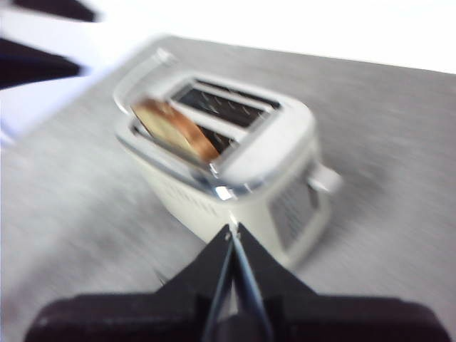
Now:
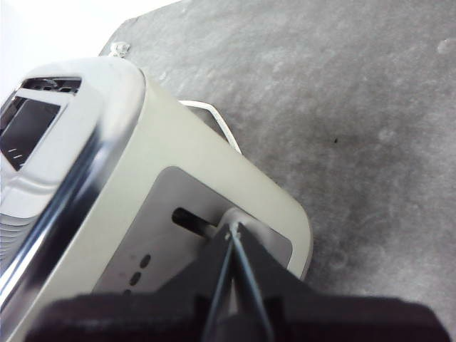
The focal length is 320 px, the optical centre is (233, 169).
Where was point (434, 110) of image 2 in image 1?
[392, 166]
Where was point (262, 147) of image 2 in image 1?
hidden
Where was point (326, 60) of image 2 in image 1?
[339, 124]
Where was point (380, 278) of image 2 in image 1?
[355, 232]
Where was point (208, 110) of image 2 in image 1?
hidden
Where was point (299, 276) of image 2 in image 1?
[320, 221]
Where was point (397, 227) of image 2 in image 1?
[366, 213]
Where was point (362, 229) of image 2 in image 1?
[349, 211]
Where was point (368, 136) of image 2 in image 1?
[358, 170]
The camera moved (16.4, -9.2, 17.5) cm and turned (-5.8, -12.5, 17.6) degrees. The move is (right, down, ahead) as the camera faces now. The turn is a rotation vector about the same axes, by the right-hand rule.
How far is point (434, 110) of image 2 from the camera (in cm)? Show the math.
In image 1: (392, 166)
Lens distortion: small
Without the rotation = (392, 166) rotated by (5.8, 12.5, -17.6) degrees = (478, 63)
Parallax in y = 63 - 110 = -47 px
Pixels from centre = 63 - 169 = -106 px
Depth = (focal length * move down - pixels from centre * move ahead) / parallax = (320 * (-9.2) - (-106) * 17.5) / (-47) = (-2944 - (-1855)) / (-47) = -1089 / (-47) = 23.2 cm
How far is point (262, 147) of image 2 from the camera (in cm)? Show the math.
In image 1: hidden, so can't triangulate
Depth by eye ~ 32.3 cm
